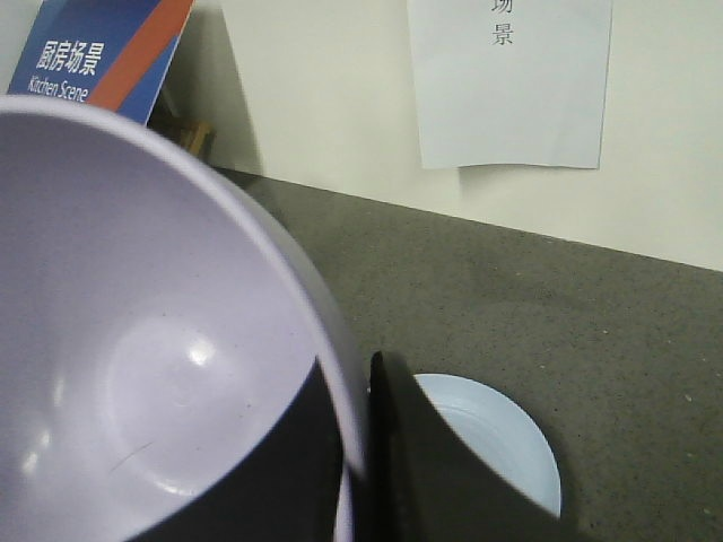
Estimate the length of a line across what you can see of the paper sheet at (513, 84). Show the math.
Physical size ~ 20.5 cm
Endpoints: (415, 84), (604, 84)
Size in the image = 604 - 415 = 189 px
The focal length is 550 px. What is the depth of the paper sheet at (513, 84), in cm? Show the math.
Depth = focal length * physical size / size in the image = 550 * 20.5 / 189 = 59.7 cm
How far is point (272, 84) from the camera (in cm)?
91.1
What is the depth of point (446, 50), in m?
0.627
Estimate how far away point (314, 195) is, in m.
0.973
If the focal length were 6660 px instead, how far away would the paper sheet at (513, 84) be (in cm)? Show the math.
Depth = focal length * physical size / size in the image = 6660 * 20.5 / 189 = 722.4 cm
